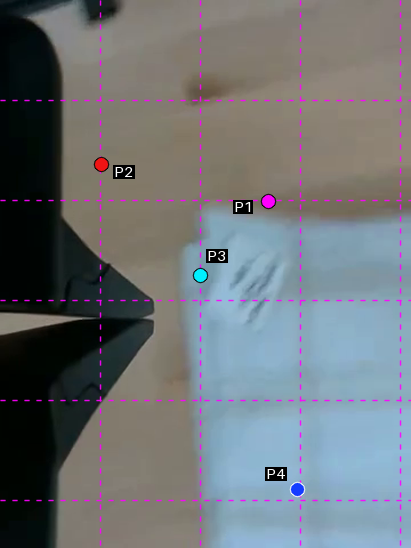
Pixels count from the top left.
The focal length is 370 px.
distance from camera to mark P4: 20.6 cm.
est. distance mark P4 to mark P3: 13.5 cm.
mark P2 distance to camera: 24.4 cm.
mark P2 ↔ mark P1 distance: 11.2 cm.
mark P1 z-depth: 22.3 cm.
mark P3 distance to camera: 22.6 cm.
